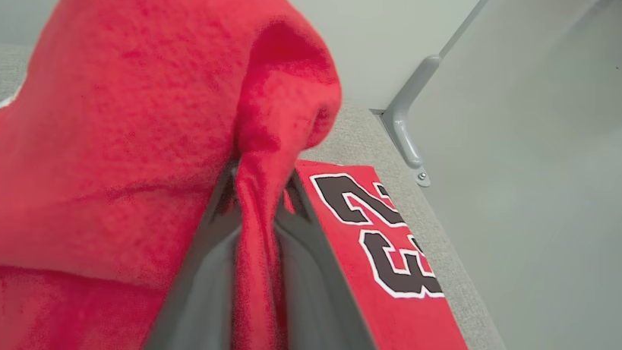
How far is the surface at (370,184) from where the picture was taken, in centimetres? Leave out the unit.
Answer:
29.0
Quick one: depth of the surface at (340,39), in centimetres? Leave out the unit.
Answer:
69.0
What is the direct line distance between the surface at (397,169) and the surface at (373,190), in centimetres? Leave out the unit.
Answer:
5.8
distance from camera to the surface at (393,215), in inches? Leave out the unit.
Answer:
10.9
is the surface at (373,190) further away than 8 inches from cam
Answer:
yes
